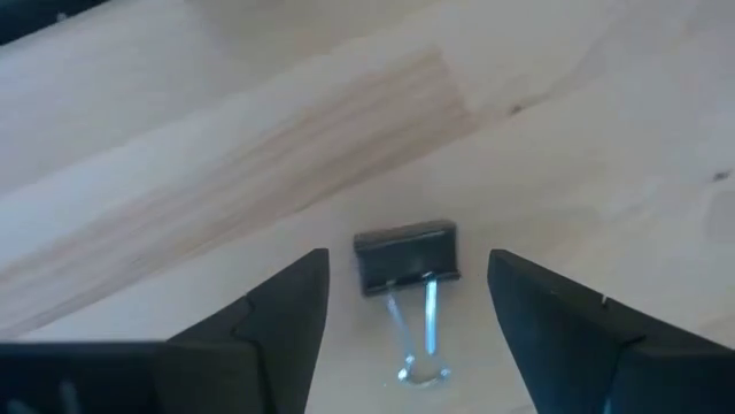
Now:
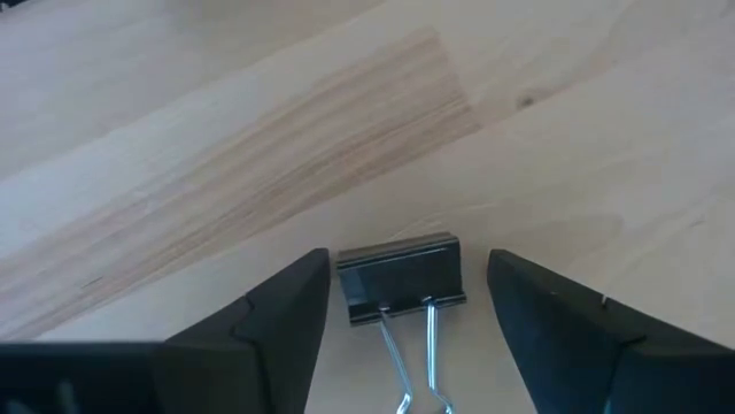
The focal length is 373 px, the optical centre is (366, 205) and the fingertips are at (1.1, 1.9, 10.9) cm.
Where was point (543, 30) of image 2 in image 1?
[533, 48]
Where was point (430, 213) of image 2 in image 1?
[430, 203]
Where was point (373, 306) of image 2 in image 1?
[383, 281]
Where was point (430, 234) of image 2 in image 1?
[431, 220]
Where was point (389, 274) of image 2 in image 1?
[396, 254]
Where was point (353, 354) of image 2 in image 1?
[364, 322]
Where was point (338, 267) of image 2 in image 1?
[353, 249]
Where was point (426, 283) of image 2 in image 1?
[427, 261]
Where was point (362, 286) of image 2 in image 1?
[373, 264]
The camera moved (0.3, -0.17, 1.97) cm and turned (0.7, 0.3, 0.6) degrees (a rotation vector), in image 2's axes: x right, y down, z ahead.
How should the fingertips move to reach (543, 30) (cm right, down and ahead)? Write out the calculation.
In image 1: (533, 48)
Lens distortion: small
Without the rotation = (533, 48) rotated by (-0.7, -0.3, -0.6) degrees = (528, 52)
Parallax in y = 52 - 30 = 22 px
Pixels from centre = 52 - 205 = -153 px
Depth = (focal length × move down - pixels from centre × move ahead) / parallax = (373 × (-0.17) - (-153) × 1.97) / 22 = (-63.41 - (-301.41)) / 22 = 238 / 22 = 10.8 cm
Right of the camera = (x - centre x) × depth / focal length = (543 - 366) × 10.8 / 373 = 5.1 cm
Down from the camera = (y - centre y) × depth / focal length = (30 - 205) × 10.8 / 373 = -5.1 cm
From the fingertips = (right, down, depth) - fingertips = (5.1, -5.1, 10.8) - (1.1, 1.9, 10.9) = (4.0, -7.0, -0.1) cm
Between the fingers? no
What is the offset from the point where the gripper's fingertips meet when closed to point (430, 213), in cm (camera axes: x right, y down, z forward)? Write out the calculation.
In image 1: (430, 203)
Lens distortion: small
Without the rotation = (430, 203) rotated by (-0.7, -0.3, -0.6) degrees = (428, 207)
Parallax in y = 207 - 213 = -6 px, too small to triangulate
Estimated depth ≈ 11.1 cm
Right of the camera = (x - centre x) × depth / focal length = (430 - 366) × 11.1 / 373 = 1.9 cm
Down from the camera = (y - centre y) × depth / focal length = (213 - 205) × 11.1 / 373 = 0.2 cm
From the fingertips = (right, down, depth) - fingertips = (1.9, 0.2, 11.1) - (1.1, 1.9, 10.9) = (0.8, -1.7, 0.2) cm
Between the fingers? maybe
